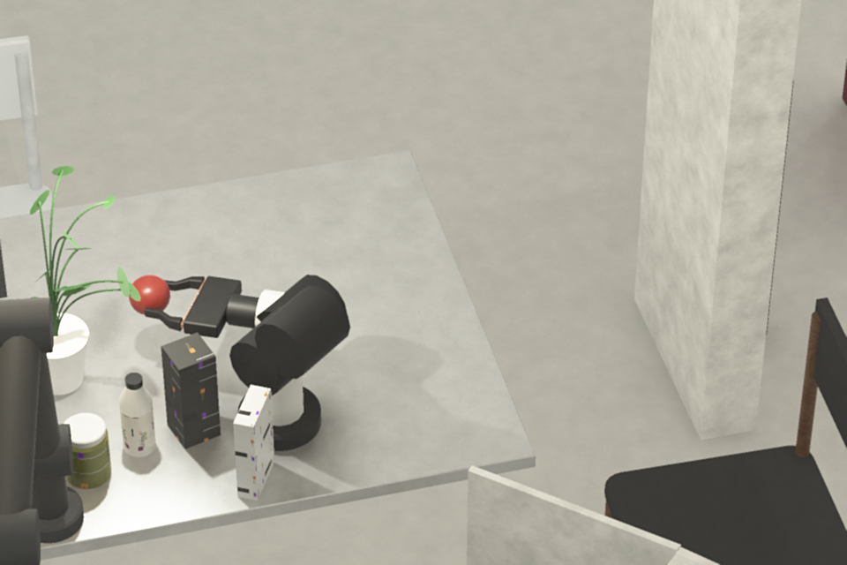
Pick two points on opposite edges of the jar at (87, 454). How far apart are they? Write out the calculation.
True span ~ 12.9 cm
Edges: (86, 413), (89, 488)
Apparent span = sqrt((89 - 86)**2 + (488 - 413)**2) = 75 px
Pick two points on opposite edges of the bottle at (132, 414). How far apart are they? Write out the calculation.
True span ~ 5.5 cm
Edges: (120, 416), (152, 413)
Apparent span = sqrt((152 - 120)**2 + (416 - 413)**2) = 32 px
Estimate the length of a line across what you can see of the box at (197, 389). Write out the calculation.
True span ~ 9.1 cm
Edges: (165, 393), (217, 388)
Apparent span = sqrt((217 - 165)**2 + (393 - 388)**2) = 52 px
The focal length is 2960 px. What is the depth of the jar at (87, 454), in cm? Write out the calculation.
Distance from the camera = focal length * true span / apparent span = 2960 * 12.9 / 75 = 509.1 cm
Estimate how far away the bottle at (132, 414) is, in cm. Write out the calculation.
Distance from the camera = focal length * true span / apparent span = 2960 * 5.5 / 32 = 508.8 cm
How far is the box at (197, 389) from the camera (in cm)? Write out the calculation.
Distance from the camera = focal length * true span / apparent span = 2960 * 9.1 / 52 = 518.0 cm
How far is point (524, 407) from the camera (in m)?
6.52
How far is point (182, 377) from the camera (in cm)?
497.4
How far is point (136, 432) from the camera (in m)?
5.03
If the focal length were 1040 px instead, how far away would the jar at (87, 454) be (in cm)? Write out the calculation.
Distance from the camera = focal length * true span / apparent span = 1040 * 12.9 / 75 = 178.9 cm
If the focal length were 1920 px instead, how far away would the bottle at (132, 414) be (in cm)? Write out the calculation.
Distance from the camera = focal length * true span / apparent span = 1920 * 5.5 / 32 = 330.0 cm
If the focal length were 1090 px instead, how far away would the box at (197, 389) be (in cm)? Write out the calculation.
Distance from the camera = focal length * true span / apparent span = 1090 * 9.1 / 52 = 190.8 cm
